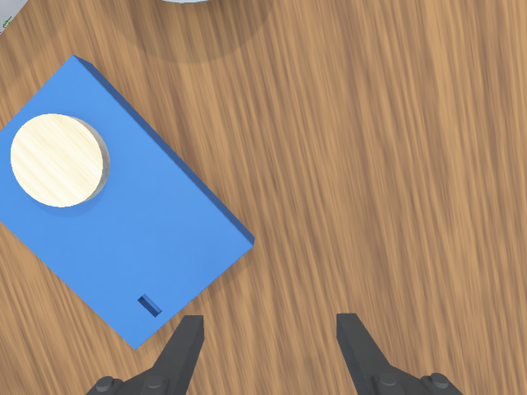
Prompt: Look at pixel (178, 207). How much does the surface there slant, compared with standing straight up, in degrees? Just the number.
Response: 90

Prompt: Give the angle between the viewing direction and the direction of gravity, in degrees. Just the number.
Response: 9

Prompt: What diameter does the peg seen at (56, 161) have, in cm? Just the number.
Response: 5

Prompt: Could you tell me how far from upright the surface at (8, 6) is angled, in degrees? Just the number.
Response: 0

